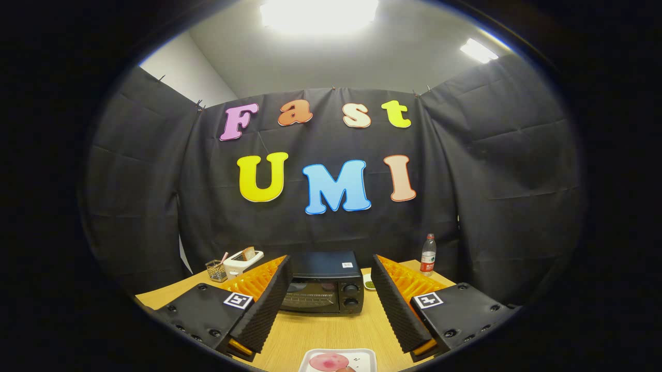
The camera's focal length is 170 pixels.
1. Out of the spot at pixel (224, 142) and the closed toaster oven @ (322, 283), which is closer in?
It looks like the closed toaster oven @ (322, 283) is nearer.
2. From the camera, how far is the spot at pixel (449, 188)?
The depth is 32.2 inches.
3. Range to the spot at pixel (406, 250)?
Close to 33.2 inches.
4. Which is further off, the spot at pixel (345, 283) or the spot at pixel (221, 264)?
The spot at pixel (221, 264) sits farther back.
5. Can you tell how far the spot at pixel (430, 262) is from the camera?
20.8 inches from the camera.
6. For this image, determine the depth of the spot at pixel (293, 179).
Estimated at 35.5 inches.
